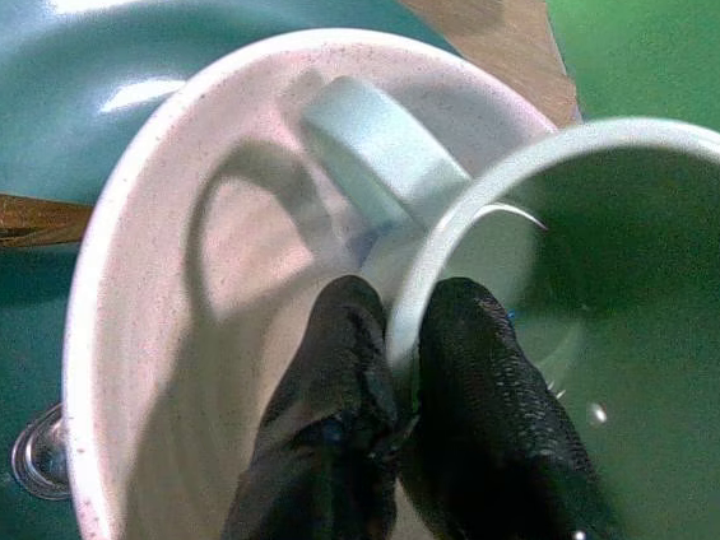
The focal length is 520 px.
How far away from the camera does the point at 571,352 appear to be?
135 mm

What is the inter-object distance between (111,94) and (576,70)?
0.752ft

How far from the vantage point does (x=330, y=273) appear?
0.138m

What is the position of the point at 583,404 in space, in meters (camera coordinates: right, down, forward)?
(0.055, 0.033, 0.128)

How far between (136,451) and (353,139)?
0.213 feet

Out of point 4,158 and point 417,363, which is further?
point 4,158

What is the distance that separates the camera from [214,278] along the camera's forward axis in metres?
0.116

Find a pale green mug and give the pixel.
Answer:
[618,254]

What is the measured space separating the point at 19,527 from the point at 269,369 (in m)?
0.057

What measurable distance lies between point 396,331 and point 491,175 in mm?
33

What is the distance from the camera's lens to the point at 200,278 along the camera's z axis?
11.2cm

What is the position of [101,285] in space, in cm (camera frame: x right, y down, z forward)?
(-3.6, 0.2, 7.2)

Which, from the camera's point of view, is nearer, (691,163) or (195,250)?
(691,163)

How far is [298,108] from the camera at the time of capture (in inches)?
4.02

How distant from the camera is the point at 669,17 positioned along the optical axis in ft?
0.746

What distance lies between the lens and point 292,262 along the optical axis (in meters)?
0.135

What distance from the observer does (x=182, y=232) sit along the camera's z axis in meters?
0.102

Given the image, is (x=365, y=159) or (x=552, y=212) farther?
(x=552, y=212)
